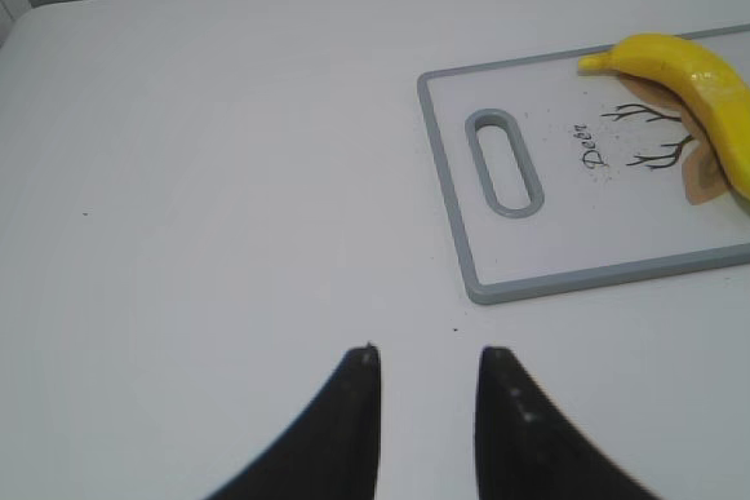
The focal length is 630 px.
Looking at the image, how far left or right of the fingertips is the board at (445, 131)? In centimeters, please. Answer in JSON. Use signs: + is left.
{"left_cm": -1.8}

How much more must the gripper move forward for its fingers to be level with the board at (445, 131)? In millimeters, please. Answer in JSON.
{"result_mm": 383}

